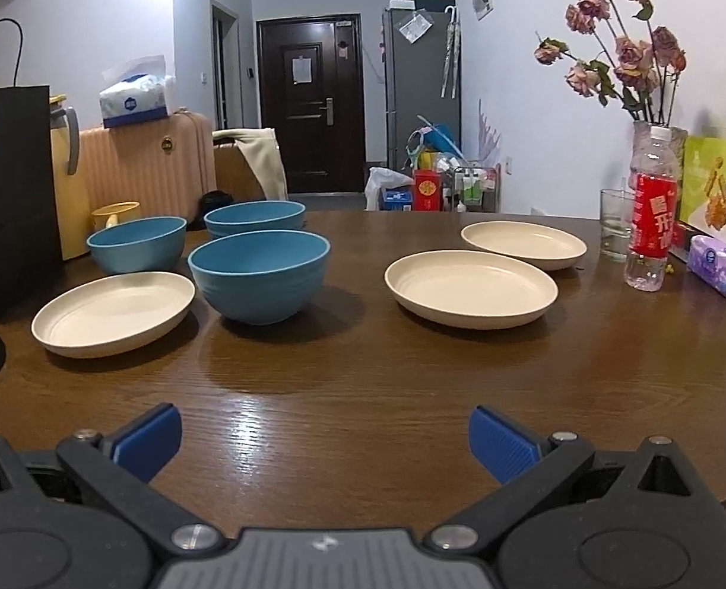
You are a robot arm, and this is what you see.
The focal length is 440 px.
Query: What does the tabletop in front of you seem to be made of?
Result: Dark, glossy wood
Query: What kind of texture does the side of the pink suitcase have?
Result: Vertical ridges
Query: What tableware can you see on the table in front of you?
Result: I can see three blue bowls, three cream plates and a drinking glass.
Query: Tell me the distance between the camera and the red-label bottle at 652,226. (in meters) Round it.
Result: around 0.50 meters
